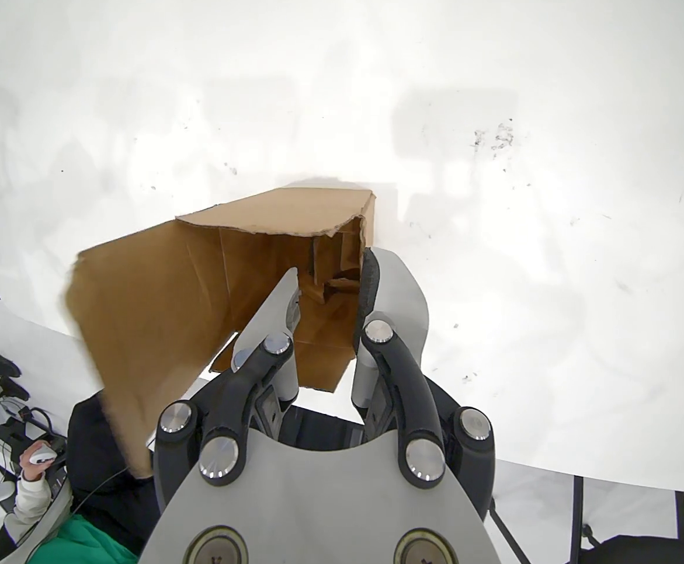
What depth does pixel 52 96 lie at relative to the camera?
216mm

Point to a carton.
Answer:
(152, 293)

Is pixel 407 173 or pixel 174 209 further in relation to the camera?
pixel 174 209

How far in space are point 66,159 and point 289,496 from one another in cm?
35.1

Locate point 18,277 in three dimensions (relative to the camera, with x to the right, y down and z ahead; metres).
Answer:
(-0.409, -0.005, 0.317)

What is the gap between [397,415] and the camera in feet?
0.220

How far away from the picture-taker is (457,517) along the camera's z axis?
2.06 inches

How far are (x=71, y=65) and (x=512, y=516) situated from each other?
2.102 meters

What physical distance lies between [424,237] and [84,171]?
315 millimetres

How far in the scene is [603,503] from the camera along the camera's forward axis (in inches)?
47.53

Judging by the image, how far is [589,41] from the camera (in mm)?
143

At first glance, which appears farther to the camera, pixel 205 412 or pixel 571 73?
pixel 571 73

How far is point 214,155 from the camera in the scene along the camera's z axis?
21.6 centimetres

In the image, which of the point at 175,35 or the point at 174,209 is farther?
the point at 174,209

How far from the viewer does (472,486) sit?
6.0 cm

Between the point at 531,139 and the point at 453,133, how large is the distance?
0.050 metres

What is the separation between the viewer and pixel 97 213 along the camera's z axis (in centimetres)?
26.1

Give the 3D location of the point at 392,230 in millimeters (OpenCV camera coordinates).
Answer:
(35, -37, 215)
